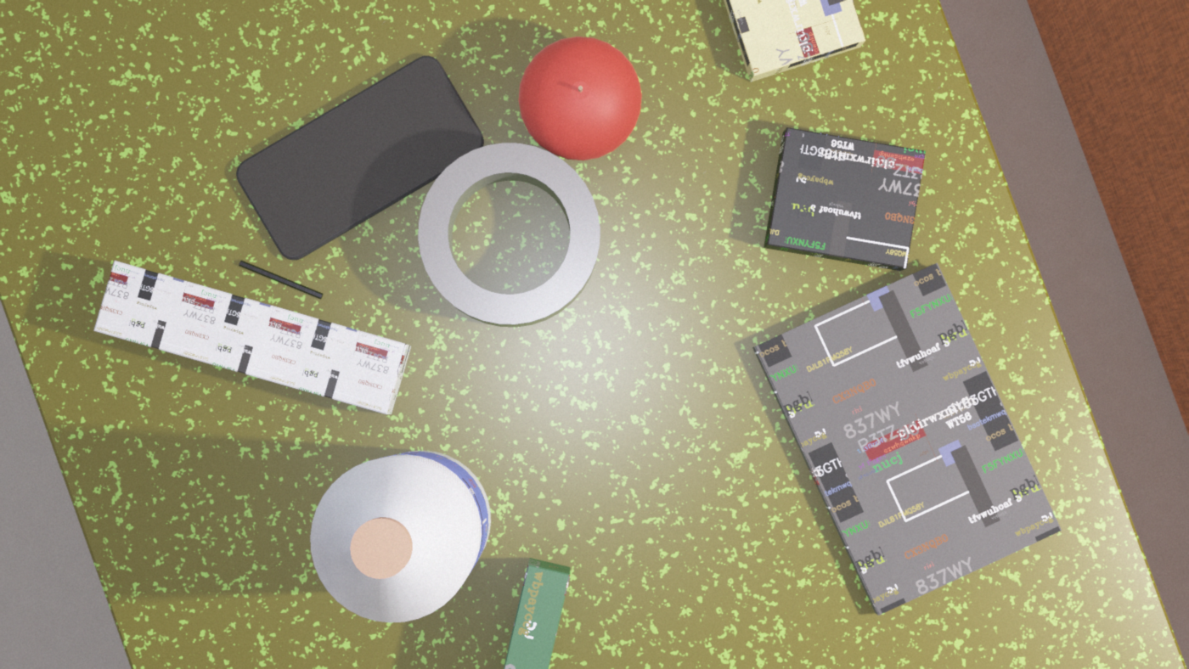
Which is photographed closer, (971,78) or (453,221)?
(453,221)

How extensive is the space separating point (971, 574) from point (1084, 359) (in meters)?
0.733

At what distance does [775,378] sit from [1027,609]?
219mm

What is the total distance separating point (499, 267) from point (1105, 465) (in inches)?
16.06

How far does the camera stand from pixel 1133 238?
205.0cm

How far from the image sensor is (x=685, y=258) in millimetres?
1424

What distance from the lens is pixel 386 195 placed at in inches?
55.72

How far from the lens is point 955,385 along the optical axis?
1408 mm

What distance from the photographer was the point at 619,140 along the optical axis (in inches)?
54.36

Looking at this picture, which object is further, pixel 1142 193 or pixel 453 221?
pixel 1142 193

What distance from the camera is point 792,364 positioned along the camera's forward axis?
140.7cm

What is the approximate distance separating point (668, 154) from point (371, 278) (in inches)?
8.13

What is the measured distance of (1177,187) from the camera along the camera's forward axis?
6.114 feet

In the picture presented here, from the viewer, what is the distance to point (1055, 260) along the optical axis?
2.108 meters

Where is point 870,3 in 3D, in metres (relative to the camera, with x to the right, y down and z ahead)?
(0.178, -0.213, 1.432)

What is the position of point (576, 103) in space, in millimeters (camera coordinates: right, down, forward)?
(-11, -141, 1356)

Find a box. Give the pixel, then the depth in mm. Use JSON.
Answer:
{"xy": [844, 199], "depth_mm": 1399}

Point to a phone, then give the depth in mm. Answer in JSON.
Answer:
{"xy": [358, 158], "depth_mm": 1416}
